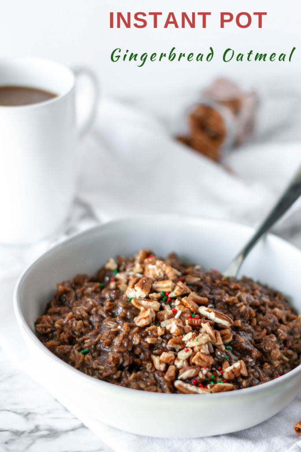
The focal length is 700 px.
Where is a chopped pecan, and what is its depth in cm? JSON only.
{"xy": [216, 316], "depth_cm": 35.9}
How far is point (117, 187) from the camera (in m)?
0.529
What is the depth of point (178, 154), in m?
0.539
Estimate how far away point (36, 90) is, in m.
0.465
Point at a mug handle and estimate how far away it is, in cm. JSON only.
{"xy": [86, 99], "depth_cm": 51.8}
